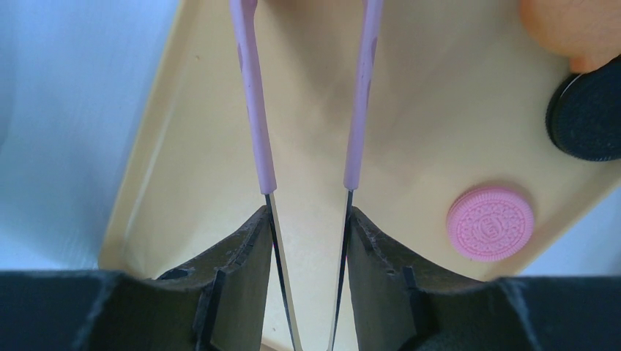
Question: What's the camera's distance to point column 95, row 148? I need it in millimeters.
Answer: Around 189 mm.

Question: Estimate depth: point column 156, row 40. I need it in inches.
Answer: Depth: 6.3 in.

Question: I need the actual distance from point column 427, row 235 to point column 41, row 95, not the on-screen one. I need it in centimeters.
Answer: Roughly 23.8 cm in a straight line.

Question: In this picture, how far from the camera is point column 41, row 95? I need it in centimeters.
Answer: Somewhere near 17.9 cm.

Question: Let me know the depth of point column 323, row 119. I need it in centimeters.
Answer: 16.6 cm.

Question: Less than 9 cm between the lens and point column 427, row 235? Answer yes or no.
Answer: no

